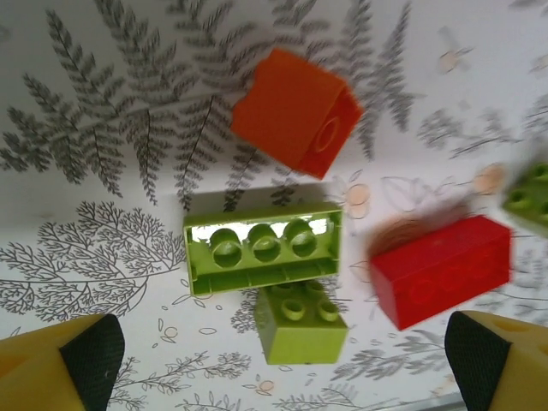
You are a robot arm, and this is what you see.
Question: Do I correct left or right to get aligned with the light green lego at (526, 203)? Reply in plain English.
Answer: Measured against the claw, the light green lego at (526, 203) lies right.

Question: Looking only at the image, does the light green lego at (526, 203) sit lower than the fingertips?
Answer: No.

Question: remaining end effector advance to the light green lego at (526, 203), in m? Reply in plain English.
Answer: Along where the gripper points, the separation between its tips and the light green lego at (526, 203) is 0.078 m.

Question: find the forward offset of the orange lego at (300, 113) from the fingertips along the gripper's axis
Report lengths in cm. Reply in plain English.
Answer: Along the gripper's pointing direction, the orange lego at (300, 113) lies ahead of the fingertips by 3.7 cm.

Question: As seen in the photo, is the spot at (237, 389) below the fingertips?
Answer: Yes.

